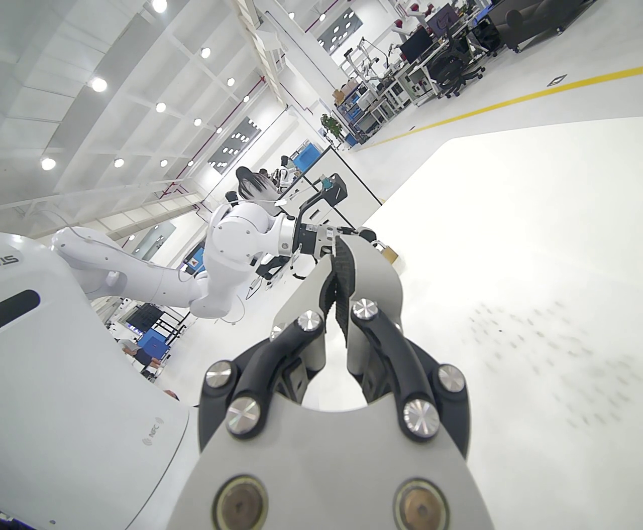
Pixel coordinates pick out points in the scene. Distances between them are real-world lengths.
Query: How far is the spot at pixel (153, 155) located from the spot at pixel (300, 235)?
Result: Looks like 587 cm.
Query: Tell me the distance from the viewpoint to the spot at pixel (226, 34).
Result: Looks like 394 cm.
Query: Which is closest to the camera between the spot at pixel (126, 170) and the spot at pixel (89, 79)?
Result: It looks like the spot at pixel (89, 79) is nearer.
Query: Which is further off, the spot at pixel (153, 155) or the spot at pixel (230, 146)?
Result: Looks like the spot at pixel (230, 146).
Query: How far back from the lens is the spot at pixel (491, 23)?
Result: Around 327 cm.
